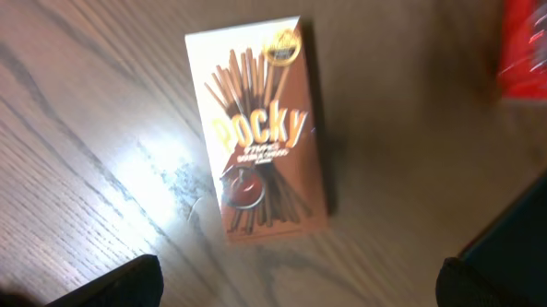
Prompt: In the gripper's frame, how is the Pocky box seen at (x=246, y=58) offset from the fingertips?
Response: Left by 3.3 cm, up by 5.0 cm, forward by 13.6 cm

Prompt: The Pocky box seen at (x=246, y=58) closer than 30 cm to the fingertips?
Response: Yes

